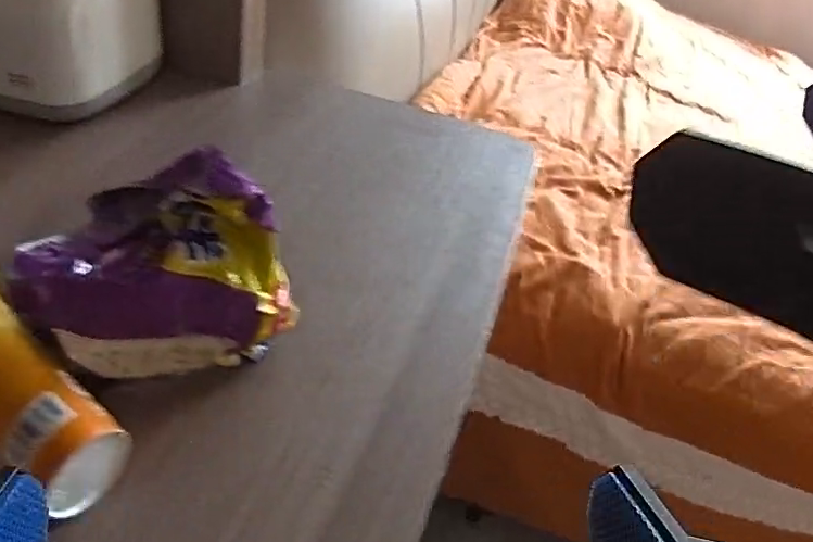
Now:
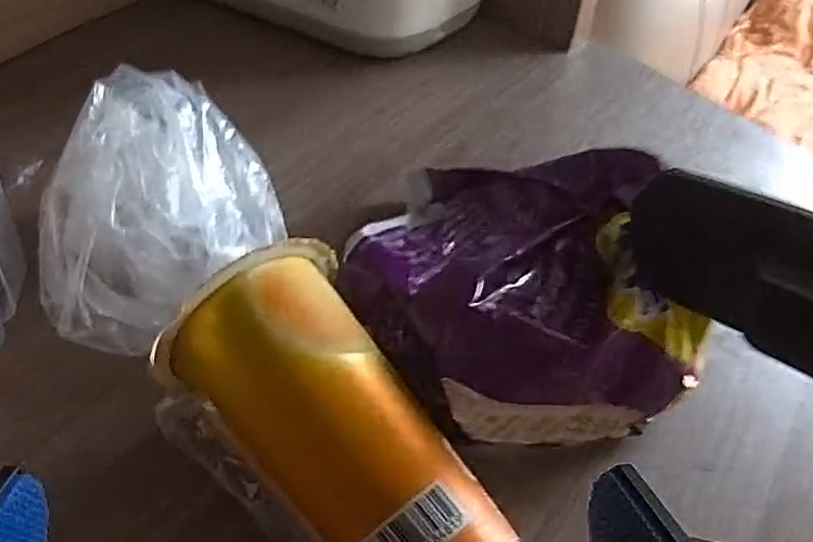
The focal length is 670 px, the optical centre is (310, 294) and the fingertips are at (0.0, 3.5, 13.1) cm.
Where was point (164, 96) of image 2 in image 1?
out of view
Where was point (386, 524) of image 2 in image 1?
[16, 425]
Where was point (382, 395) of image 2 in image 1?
[15, 345]
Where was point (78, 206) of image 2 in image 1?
out of view
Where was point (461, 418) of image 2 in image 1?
[77, 357]
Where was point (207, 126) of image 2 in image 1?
out of view
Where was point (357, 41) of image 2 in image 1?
[50, 111]
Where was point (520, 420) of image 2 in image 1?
[125, 355]
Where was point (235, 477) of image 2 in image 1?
out of view
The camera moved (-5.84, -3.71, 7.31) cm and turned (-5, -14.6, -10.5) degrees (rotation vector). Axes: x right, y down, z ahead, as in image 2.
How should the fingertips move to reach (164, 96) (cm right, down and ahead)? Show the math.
Same point in image 1: out of view, so can't triangulate
Estimated depth ≈ 21.0 cm
Right of the camera ≈ -4.8 cm
Down from the camera ≈ -6.5 cm
Offset = (right, down, depth) − fingertips = (-4.8, -6.5, 21.0) − (0.0, 3.5, 13.1) = (-4.8, -10.0, 7.9) cm
Between the fingers? no
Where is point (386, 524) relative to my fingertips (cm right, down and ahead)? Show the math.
Same point in image 1: (16, 425)
Lens distortion: noticeable, but triangulation still works here
With the camera's turn undone = (16, 425) rotated by (5, 14.6, 10.5) degrees = (192, 322)
Parallax in y = 322 − 524 = -202 px
Pixels from centre = 322 − 294 = 28 px
Depth = (focal length × move down − pixels from centre × move ahead) ÷ parallax = (670 × (-3.71) − 28 × 7.31) ÷ (-202) = (-2485.7 − 204.68) ÷ (-202) = -2690.38 ÷ (-202) = 13.3 cm
Right of the camera ≈ 1.6 cm
Down from the camera ≈ 4.8 cm
Offset = (right, down, depth) − fingertips = (1.6, 4.8, 13.3) − (0.0, 3.5, 13.1) = (1.6, 1.3, 0.2) cm
Between the fingers? maybe
